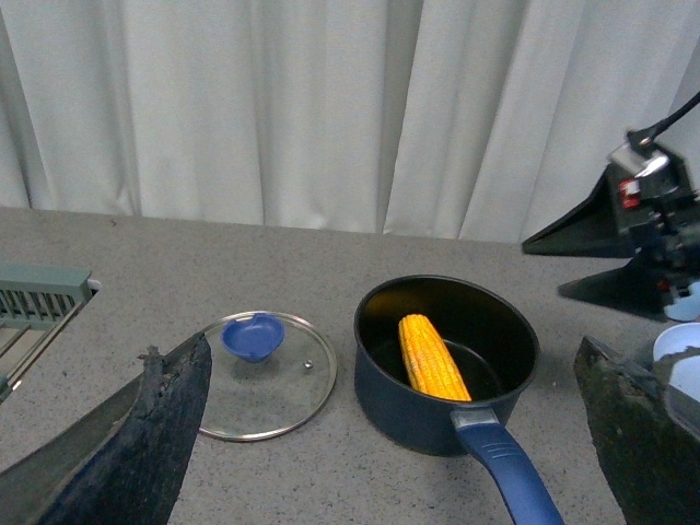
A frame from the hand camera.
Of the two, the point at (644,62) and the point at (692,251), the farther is the point at (644,62).
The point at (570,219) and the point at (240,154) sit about 0.481 m from each other.
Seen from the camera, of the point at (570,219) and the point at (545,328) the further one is the point at (545,328).
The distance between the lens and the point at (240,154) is 0.651 m.
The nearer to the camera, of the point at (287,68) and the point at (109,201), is the point at (287,68).
